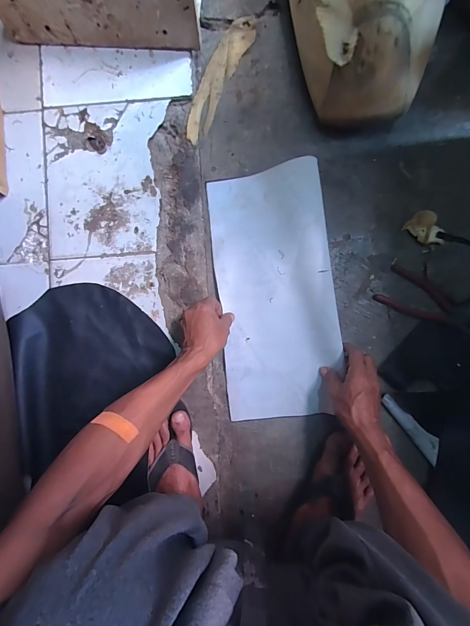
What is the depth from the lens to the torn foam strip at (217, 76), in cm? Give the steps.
Opposite edges: (249, 16), (187, 138)
Physical size across the view ≈ 26.4 cm
Size in pixels = √((249 − 187)² + (138 − 16)²) = 137 px
Focal length ≈ 300 px
Depth = focal length × physical size ÷ size in pixels = 300 × 26.4 ÷ 137 = 57.8 cm
